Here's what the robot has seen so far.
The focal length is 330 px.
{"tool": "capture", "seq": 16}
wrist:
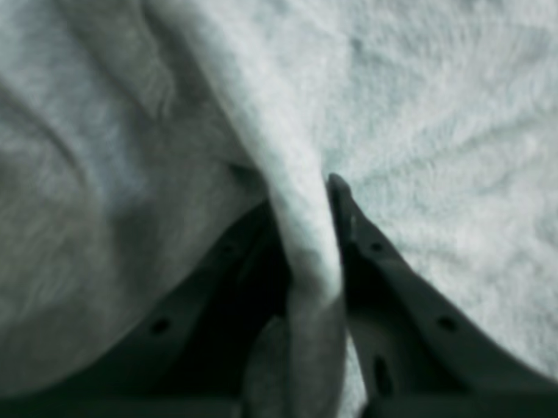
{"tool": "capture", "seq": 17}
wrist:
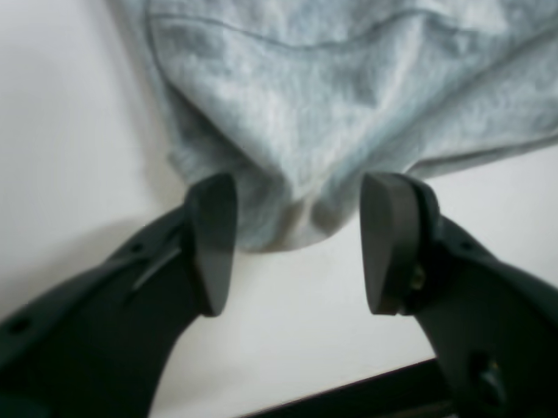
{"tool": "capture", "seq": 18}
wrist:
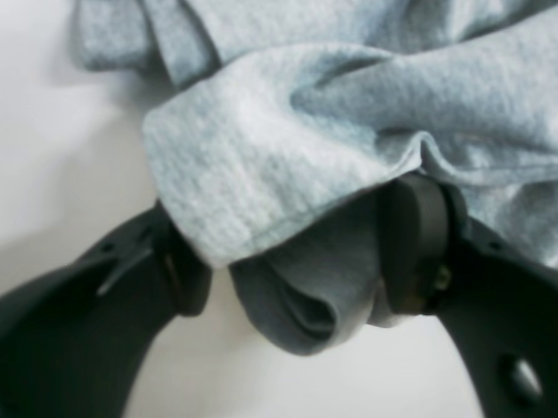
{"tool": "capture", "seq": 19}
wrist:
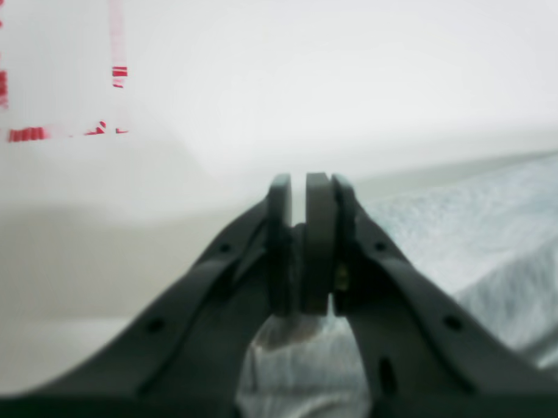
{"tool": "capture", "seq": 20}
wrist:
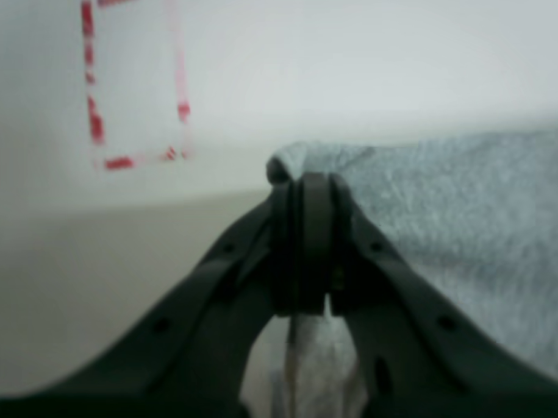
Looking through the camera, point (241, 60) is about 280 mm away.
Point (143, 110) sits 290 mm from the camera.
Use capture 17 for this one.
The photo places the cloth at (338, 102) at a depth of 146 mm.
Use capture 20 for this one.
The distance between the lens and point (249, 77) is 275 mm.
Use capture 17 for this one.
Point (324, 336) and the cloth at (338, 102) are 120 mm apart.
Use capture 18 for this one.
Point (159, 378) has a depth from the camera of 137 mm.
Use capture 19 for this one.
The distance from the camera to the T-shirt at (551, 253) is 182 mm.
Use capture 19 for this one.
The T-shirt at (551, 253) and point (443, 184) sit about 75 mm from each other.
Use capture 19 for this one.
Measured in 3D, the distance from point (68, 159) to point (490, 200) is 266 mm.
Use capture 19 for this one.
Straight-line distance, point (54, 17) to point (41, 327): 205 mm.
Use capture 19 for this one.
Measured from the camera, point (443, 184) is 197 mm away.
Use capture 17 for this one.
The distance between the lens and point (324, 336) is 176 mm.
